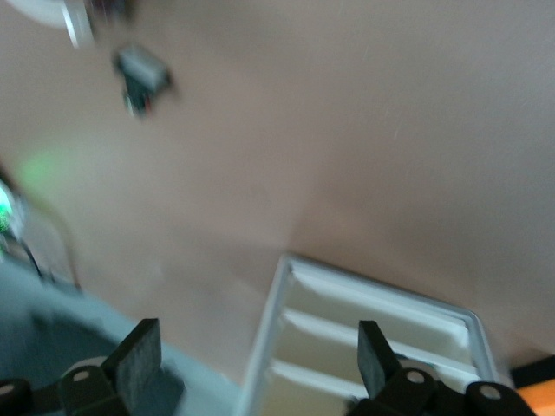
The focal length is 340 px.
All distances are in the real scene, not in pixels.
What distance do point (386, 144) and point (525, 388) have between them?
44.4cm

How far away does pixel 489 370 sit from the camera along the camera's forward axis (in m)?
0.402

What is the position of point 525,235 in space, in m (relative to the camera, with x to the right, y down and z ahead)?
(0.273, 0.026, 0.371)

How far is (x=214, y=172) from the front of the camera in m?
0.423

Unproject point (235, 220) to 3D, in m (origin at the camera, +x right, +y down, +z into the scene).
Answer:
(-0.062, 0.012, 0.465)

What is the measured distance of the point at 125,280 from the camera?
631 mm

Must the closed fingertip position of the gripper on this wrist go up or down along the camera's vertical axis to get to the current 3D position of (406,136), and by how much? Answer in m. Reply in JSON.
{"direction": "up", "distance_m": 0.138}

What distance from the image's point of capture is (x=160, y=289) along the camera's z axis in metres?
0.619

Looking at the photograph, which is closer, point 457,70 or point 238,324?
point 457,70

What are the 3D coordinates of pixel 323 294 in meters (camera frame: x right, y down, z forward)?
(0.060, 0.115, 0.470)

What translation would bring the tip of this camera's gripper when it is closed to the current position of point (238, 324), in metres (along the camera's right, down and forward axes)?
(-0.069, 0.149, 0.465)

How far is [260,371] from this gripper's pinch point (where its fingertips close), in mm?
207

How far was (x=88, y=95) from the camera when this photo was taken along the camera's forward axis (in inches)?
15.65

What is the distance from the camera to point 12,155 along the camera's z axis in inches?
19.51

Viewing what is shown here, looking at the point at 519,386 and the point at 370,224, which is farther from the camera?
the point at 519,386

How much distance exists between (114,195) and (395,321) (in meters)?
0.440

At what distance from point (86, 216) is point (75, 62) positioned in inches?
10.05

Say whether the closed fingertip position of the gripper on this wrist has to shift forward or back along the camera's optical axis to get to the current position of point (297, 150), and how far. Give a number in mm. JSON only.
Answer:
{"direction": "forward", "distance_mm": 211}

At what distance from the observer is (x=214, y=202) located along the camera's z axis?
454 millimetres

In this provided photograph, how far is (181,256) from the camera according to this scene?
0.543m

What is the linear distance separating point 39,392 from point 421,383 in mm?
117

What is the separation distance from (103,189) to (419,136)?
0.431 m

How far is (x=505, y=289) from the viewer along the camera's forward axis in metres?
0.426

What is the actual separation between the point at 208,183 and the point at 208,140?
62 mm

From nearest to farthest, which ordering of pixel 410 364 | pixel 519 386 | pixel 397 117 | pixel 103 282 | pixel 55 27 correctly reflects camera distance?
pixel 410 364 < pixel 397 117 < pixel 55 27 < pixel 519 386 < pixel 103 282

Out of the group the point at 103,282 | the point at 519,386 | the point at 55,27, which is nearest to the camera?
the point at 55,27

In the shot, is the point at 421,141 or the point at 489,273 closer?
the point at 421,141
